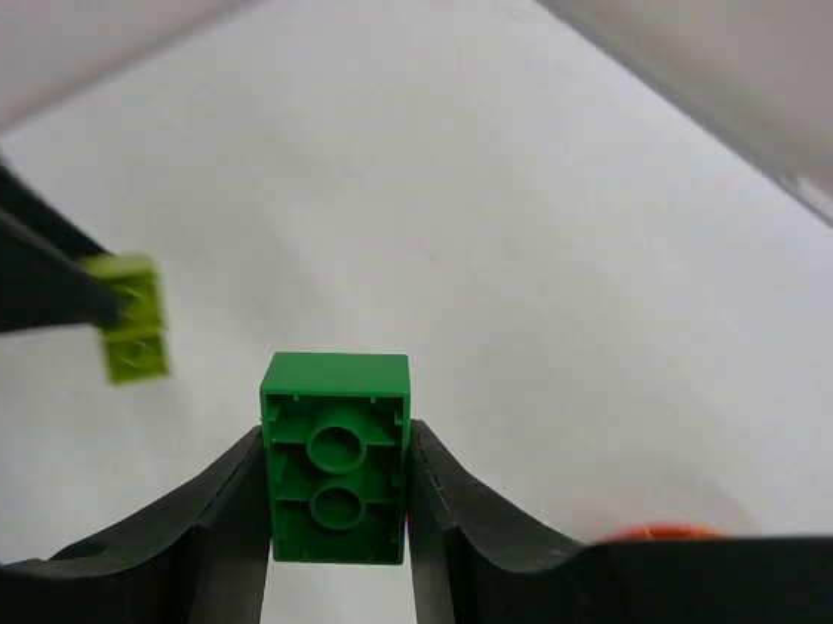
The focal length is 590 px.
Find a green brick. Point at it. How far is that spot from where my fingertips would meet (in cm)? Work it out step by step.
Where the fingertips would meet: at (341, 435), depth ~ 14.9 cm
Green brick: at (337, 408), depth ~ 13.0 cm
Ahead = object depth - fingertip depth = 13.0 - 14.9 = -1.9 cm
Right of the fingertips ~ 0.0 cm
Down from the fingertips ~ -0.9 cm
Total distance = sqrt(ahead**2 + right**2 + down**2) = sqrt((-1.9)**2 + 0.0**2 + (-0.9)**2) = 2.1 cm
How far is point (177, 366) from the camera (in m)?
0.481
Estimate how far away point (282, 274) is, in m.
0.508
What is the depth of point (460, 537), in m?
0.076
